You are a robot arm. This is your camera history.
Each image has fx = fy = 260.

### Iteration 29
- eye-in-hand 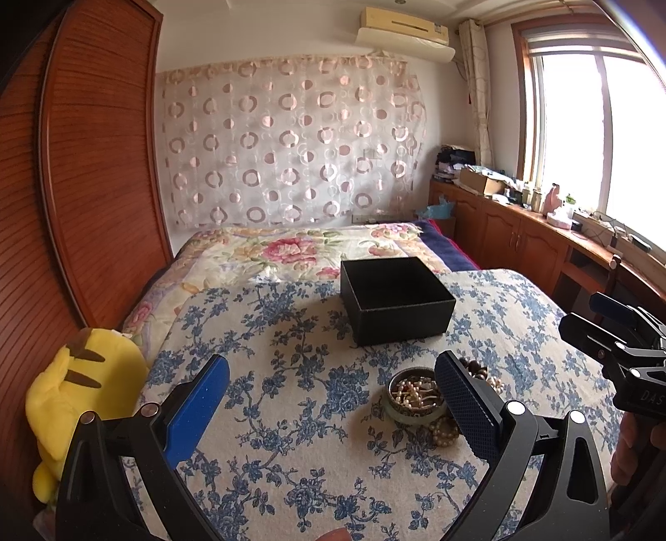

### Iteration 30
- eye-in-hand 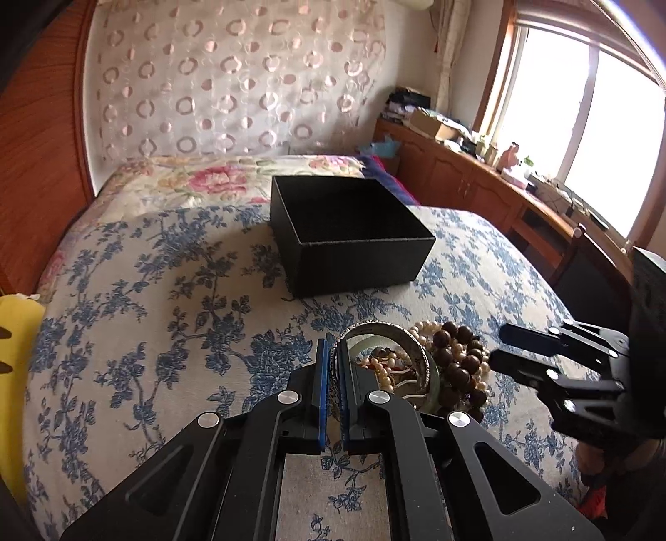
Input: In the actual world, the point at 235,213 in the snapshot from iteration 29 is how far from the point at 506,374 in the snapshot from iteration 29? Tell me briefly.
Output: Approximately 219.1 cm.
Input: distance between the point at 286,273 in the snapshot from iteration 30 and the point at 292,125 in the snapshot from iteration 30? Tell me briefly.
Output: About 200.0 cm apart.
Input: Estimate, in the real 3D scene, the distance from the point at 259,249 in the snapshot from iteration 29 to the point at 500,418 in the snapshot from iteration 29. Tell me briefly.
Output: It comes to 130.8 cm.
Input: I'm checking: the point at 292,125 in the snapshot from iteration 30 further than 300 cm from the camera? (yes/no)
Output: no
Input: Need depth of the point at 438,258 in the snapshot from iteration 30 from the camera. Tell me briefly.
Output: It's 30.0 cm away.
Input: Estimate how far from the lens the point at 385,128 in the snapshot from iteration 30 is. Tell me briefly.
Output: It's roughly 187.1 cm from the lens.
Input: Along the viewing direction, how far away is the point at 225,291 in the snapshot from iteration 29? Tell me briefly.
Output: Its depth is about 41.6 cm.
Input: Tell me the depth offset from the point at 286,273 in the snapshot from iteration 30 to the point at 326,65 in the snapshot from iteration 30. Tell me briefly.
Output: Roughly 121.0 cm farther from the camera.
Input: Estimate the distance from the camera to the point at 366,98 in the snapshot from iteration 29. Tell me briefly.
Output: I'd say 171.0 cm.
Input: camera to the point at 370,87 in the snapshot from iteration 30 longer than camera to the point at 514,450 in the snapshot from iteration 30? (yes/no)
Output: yes
